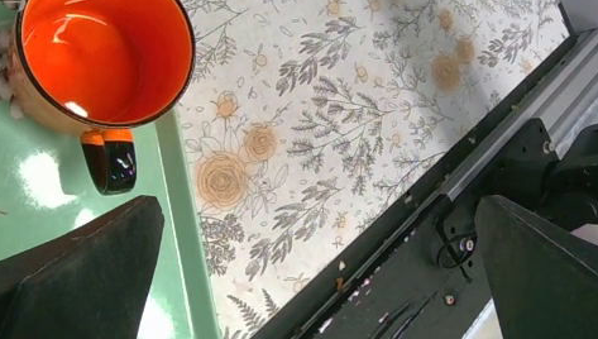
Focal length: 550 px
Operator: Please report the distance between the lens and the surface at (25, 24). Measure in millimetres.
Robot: Depth: 270 millimetres.
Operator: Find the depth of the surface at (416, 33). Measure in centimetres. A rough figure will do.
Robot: About 51 centimetres from the camera.
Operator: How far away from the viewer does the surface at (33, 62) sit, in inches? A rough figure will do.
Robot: It's about 13 inches away.
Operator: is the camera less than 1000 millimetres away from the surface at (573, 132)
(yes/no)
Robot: Yes.
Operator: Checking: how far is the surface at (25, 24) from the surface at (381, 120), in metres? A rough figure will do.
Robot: About 0.30 metres, straight-line.
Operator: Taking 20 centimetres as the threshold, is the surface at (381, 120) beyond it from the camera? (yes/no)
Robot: Yes.
